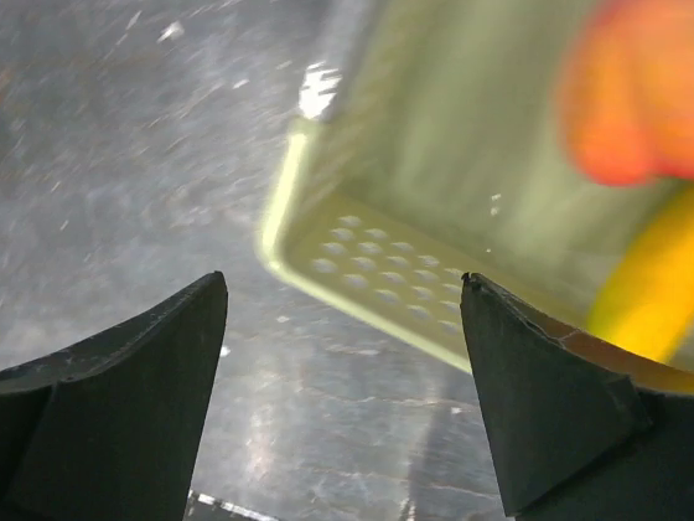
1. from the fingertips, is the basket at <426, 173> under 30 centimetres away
Yes
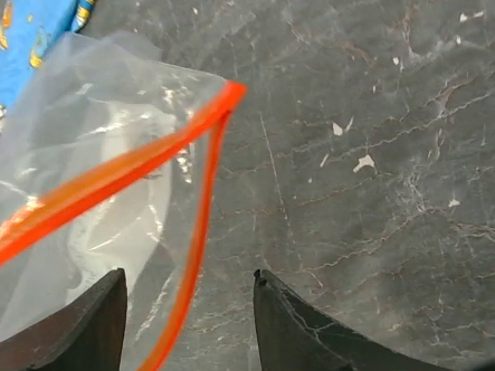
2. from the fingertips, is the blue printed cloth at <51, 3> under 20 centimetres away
No
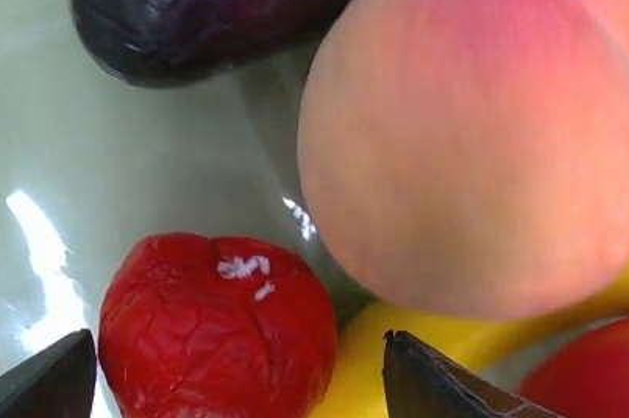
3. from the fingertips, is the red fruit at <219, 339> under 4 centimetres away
Yes
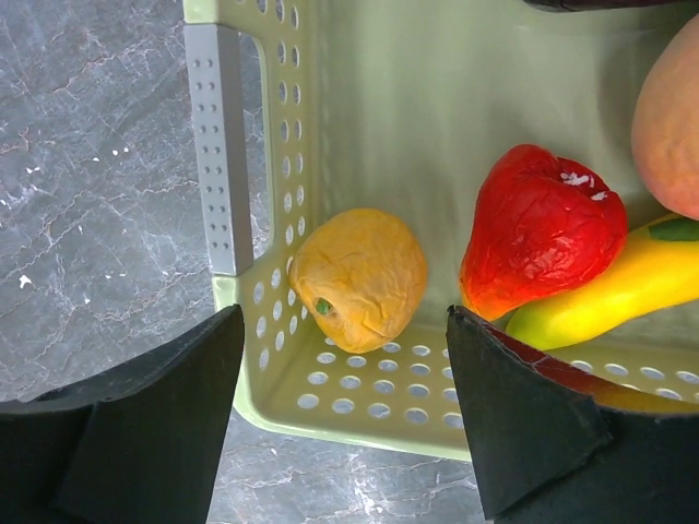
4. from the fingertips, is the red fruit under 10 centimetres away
Yes
